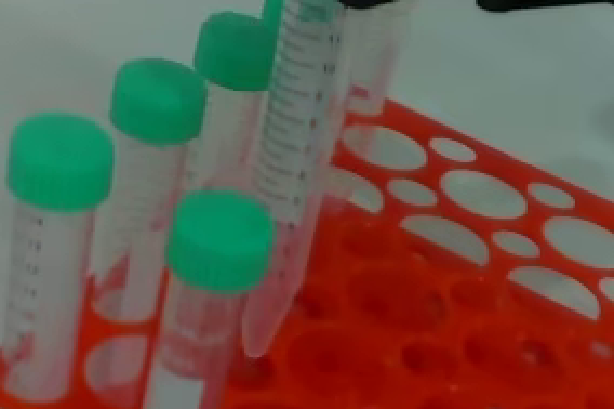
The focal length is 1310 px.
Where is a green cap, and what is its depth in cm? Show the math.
Position in the image: (61, 154)
Endpoints: (9, 162), (113, 162)
Apparent size = 113 - 9 = 104 px
Actual size ≈ 2.0 cm
Depth = focal length * actual size / apparent size = 1310 * 2.0 / 104 = 25.2 cm
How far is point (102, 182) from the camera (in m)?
0.263
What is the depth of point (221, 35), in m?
0.318
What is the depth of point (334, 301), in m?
0.352
